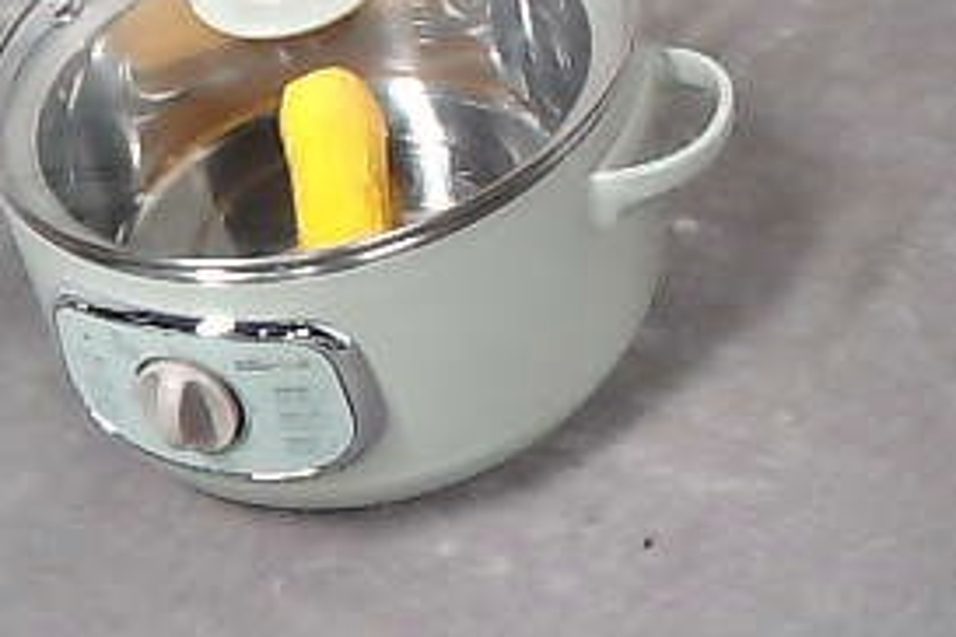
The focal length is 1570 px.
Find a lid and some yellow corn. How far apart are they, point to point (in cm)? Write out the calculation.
Lid: at (404, 26), depth ≈ 61.9 cm
Yellow corn: at (337, 152), depth ≈ 59.8 cm
Difference across the image ≈ 6.0 cm
Depth difference = 61.9 − 59.8 = 2.1 cm
Total distance = √(difference across the image² + depth difference²) = √(6.0² + 2.1²) = 6.4 cm
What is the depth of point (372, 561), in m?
0.584
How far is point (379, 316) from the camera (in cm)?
50.2
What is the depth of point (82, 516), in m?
0.623
